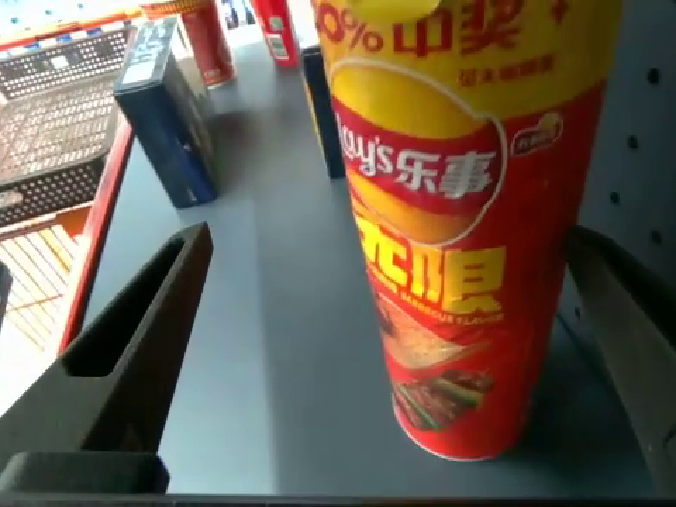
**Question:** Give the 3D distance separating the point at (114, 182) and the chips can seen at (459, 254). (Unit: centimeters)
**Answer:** From the point at (114, 182) to the chips can seen at (459, 254) it is 41 centimeters.

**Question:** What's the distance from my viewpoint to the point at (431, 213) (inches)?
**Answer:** The depth of the point at (431, 213) is 4 inches.

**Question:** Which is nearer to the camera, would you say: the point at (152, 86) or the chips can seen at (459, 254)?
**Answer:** Of the chips can seen at (459, 254) and the point at (152, 86), the one nearer the lens is the chips can seen at (459, 254).

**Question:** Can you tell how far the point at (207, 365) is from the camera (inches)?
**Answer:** The distance from the camera to the point at (207, 365) is 11 inches.

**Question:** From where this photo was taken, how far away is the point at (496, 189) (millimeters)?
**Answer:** The point at (496, 189) has a depth from the camera of 101 millimeters.

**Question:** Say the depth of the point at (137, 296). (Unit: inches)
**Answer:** The z-distance from the camera to the point at (137, 296) is 4 inches.

